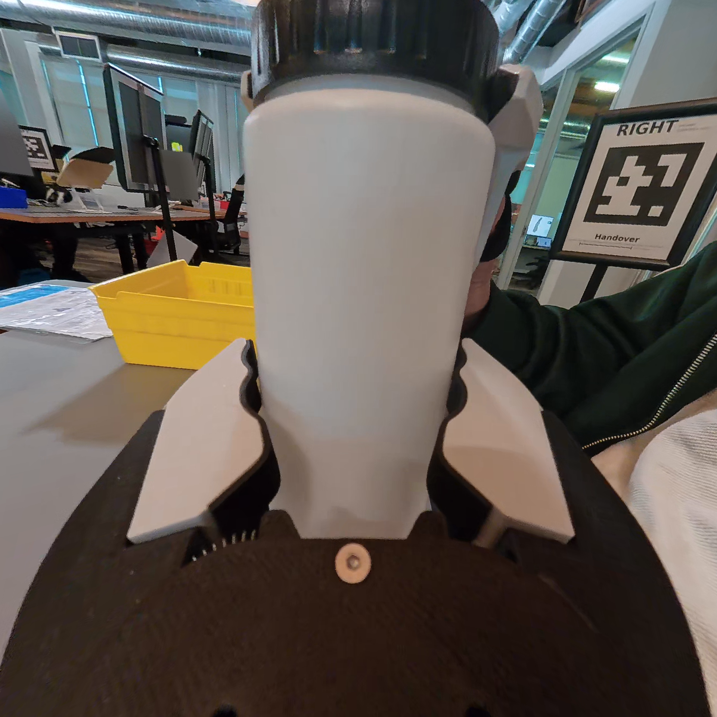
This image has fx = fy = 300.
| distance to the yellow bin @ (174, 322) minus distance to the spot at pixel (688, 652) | 317 mm |
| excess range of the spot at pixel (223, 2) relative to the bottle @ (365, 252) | 3351 mm |
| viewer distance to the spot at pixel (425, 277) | 81 mm |
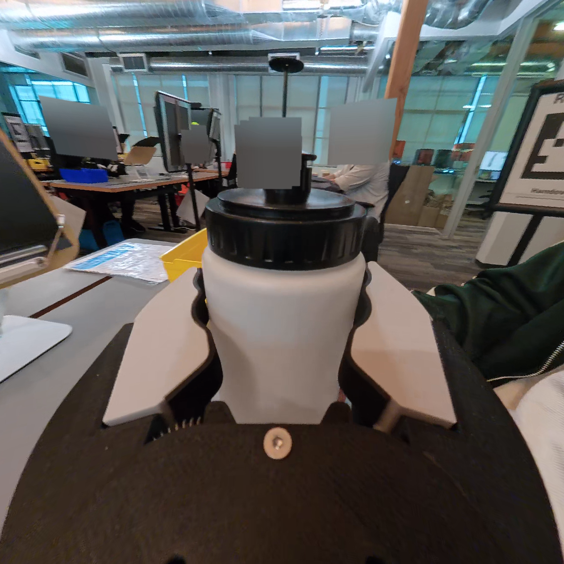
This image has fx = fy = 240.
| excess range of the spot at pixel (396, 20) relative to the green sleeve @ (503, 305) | 2680 mm |
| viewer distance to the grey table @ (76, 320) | 436 mm |
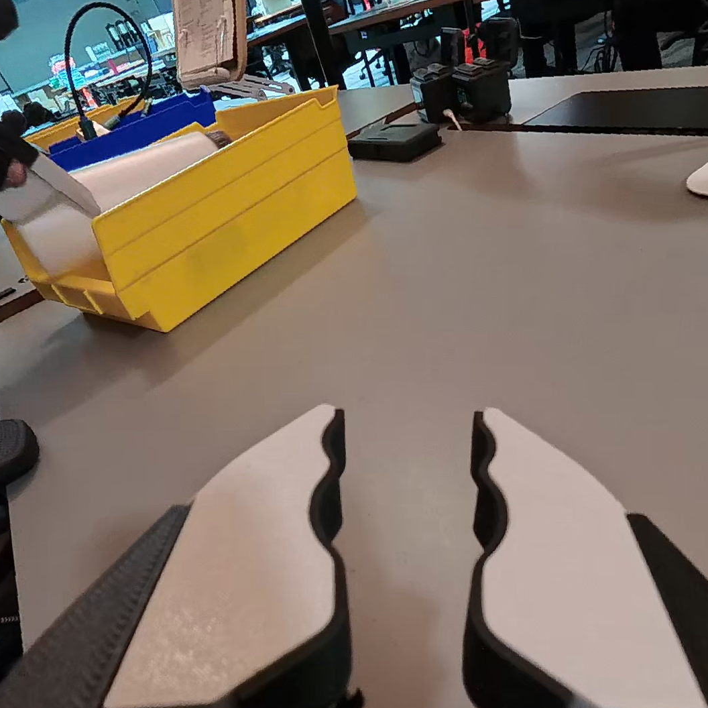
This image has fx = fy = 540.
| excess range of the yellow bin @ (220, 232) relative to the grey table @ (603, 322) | 216 mm |
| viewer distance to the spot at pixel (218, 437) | 336 mm |
